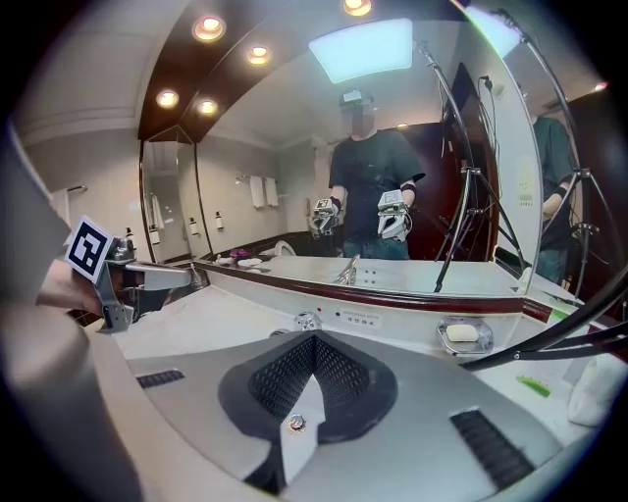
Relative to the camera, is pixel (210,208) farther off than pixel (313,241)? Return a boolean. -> false
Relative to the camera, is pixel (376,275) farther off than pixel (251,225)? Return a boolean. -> false
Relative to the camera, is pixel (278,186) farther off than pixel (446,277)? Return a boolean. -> true
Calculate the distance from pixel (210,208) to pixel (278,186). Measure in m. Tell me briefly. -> About 0.99 m, straight-line.
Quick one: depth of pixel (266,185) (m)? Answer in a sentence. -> Its depth is about 1.70 m.
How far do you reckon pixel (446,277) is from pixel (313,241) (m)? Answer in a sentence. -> They're about 1.69 m apart.
